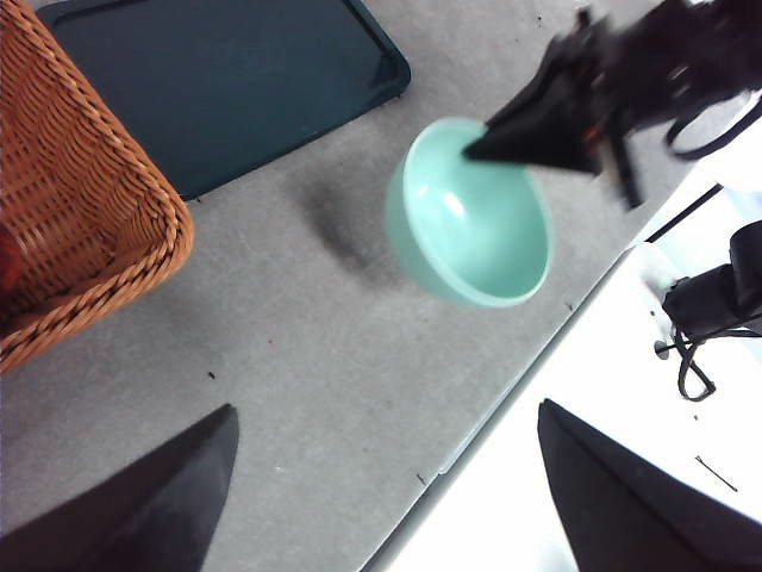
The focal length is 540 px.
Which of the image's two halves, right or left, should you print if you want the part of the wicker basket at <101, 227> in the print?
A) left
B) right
A) left
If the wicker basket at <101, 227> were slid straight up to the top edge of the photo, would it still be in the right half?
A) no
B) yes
A) no
